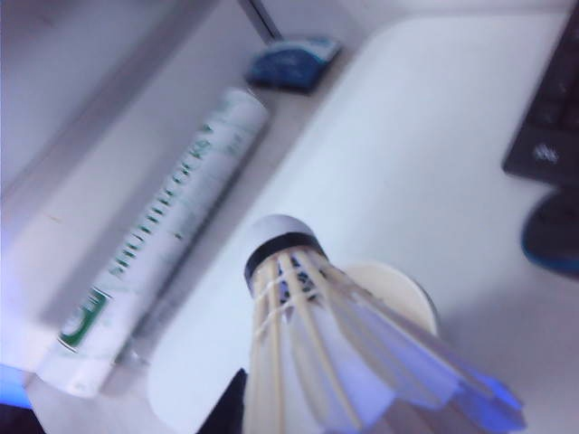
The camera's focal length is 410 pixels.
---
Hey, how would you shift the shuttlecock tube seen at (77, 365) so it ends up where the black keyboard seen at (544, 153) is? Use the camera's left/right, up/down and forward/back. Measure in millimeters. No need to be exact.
Right by 388 mm, up by 195 mm, back by 150 mm
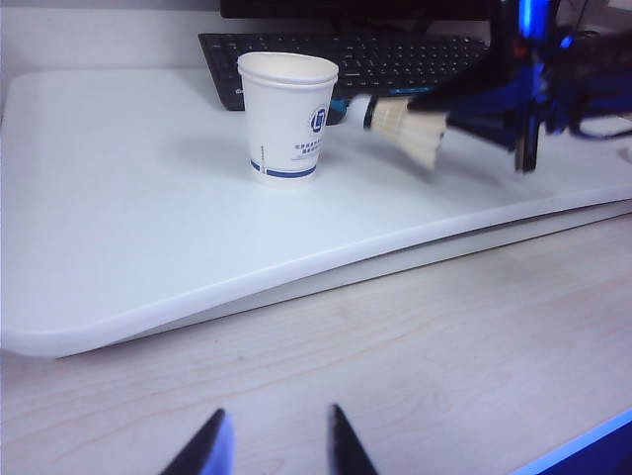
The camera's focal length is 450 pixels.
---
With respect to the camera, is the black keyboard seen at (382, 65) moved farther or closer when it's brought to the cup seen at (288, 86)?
Closer
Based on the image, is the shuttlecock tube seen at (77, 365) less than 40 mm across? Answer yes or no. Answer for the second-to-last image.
No
